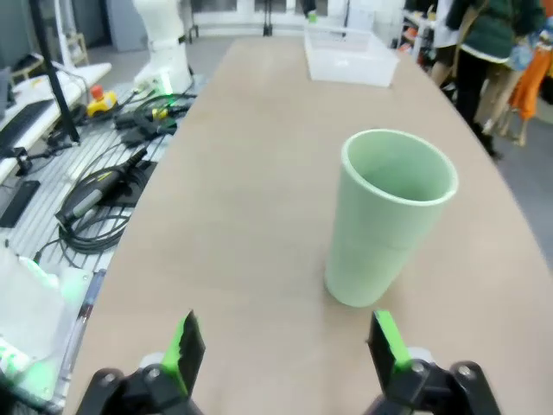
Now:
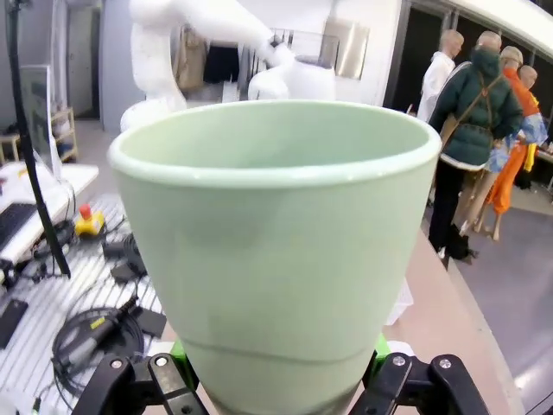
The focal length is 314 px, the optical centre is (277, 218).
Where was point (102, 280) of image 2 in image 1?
[113, 148]
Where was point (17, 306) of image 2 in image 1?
[29, 185]
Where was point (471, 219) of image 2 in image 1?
[495, 117]
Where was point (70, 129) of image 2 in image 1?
[82, 54]
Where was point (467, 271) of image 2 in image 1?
hidden
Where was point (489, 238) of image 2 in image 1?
[515, 144]
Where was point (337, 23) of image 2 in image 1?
out of view
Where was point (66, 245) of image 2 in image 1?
[79, 128]
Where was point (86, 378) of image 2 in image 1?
[92, 233]
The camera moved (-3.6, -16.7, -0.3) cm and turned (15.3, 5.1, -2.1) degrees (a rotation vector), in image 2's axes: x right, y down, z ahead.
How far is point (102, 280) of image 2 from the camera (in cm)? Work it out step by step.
Match in image 1: (113, 148)
Lens distortion: too large to triangulate
Depth by eye: about 71.5 cm
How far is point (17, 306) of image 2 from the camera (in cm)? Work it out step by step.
Match in image 1: (29, 185)
Lens distortion: too large to triangulate
Depth by eye: about 56.0 cm
